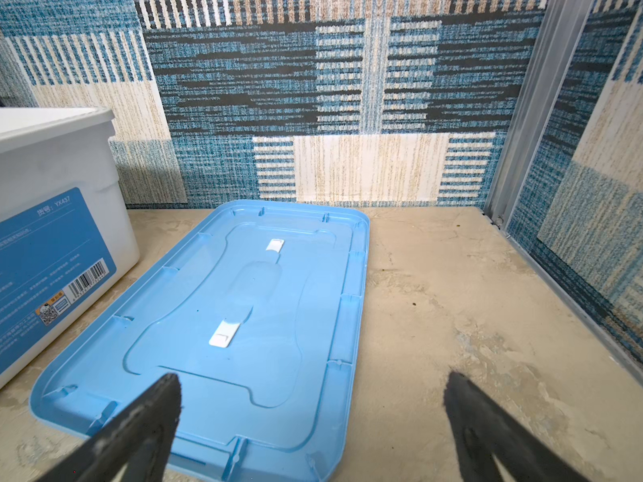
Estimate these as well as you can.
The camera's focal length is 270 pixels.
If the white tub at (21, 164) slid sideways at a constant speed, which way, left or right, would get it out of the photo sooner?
Left
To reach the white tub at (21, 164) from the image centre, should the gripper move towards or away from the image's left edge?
Towards
